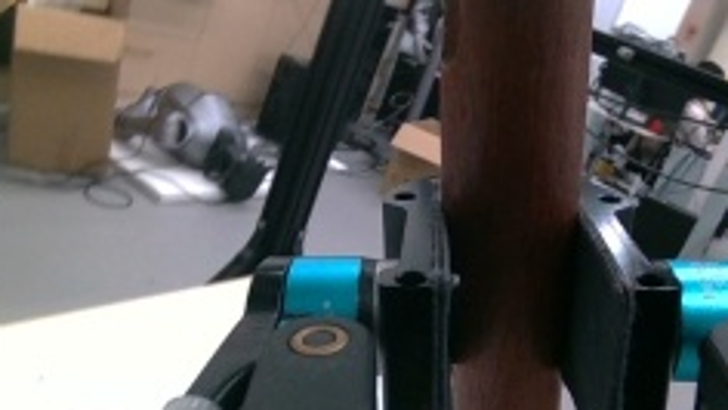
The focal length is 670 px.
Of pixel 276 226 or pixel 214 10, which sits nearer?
pixel 276 226

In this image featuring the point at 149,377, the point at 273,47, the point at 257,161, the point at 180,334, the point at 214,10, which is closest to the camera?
the point at 149,377

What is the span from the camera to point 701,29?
177.01 inches

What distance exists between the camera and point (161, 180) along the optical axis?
7.782 feet

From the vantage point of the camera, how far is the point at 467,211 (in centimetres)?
9.0

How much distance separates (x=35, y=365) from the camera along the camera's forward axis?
1.564 feet

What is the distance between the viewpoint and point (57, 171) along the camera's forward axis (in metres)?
2.23

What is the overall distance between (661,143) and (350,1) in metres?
2.98

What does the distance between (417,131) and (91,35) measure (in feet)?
4.70

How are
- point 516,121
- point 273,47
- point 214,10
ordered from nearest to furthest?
point 516,121, point 214,10, point 273,47

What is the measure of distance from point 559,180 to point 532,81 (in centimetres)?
1.4

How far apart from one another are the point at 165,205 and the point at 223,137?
37.2cm

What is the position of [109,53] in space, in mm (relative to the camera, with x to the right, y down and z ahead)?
(-736, -442, 2048)

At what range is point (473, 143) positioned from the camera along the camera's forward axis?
8.8 centimetres

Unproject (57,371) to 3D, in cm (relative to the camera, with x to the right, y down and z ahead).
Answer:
(-20.6, 11.3, 47.8)

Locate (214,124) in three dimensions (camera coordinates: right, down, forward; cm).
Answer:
(-53.3, -29.1, 250.5)

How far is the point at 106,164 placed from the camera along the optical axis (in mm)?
2287

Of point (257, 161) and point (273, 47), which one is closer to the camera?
point (257, 161)

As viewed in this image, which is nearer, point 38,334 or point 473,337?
point 473,337

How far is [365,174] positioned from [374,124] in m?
0.62

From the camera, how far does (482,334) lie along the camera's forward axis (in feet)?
0.31

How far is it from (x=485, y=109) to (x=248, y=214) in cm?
235.5

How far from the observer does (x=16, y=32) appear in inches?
75.49
